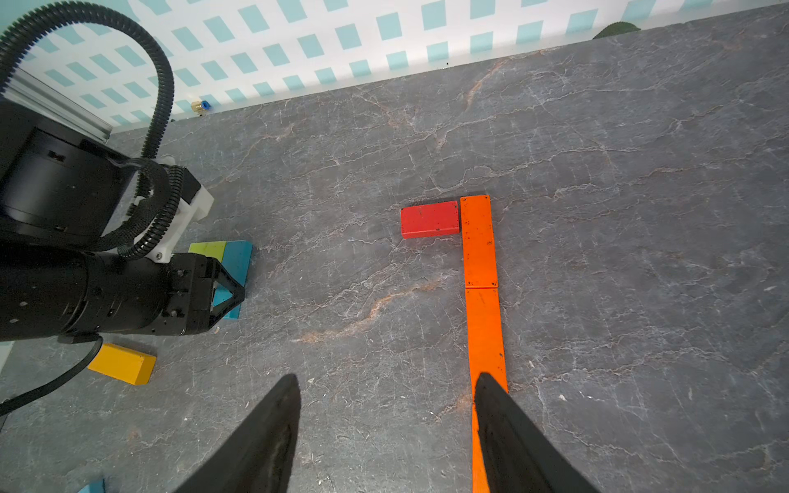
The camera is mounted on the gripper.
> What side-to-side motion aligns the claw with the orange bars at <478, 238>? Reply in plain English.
With respect to the gripper tips, the lateral displacement of the orange bars at <478, 238> is 8.6 centimeters right.
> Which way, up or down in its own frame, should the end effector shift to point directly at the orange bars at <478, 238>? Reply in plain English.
In the end effector's frame, pointing straight at the orange bars at <478, 238> requires the gripper to move down.
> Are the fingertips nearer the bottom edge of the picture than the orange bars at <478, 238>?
Yes.
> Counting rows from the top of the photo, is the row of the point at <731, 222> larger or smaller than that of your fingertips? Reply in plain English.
The row number is smaller for the point at <731, 222>.
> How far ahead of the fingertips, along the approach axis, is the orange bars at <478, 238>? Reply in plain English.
The forward distance from the fingertips along the gripper's axis to the orange bars at <478, 238> is 18.0 centimeters.
